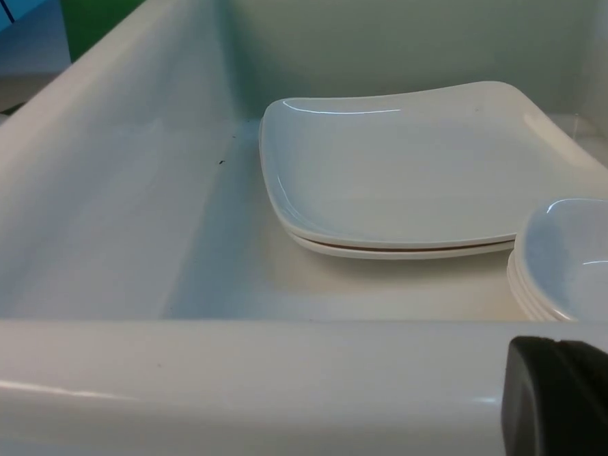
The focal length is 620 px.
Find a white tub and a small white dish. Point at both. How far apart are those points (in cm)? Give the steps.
White tub: pixel (97, 219), depth ≈ 29.7 cm
Small white dish: pixel (421, 169), depth ≈ 47.7 cm
Gap across the image ≈ 18.9 cm
Depth gap = 47.7 - 29.7 = 18.0 cm
Straight-line distance = √(gap across the image² + depth gap²) = √(18.9² + 18.0²) = 26.1 cm
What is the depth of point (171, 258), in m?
0.384
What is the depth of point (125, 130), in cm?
33.7
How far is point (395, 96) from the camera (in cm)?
57.9
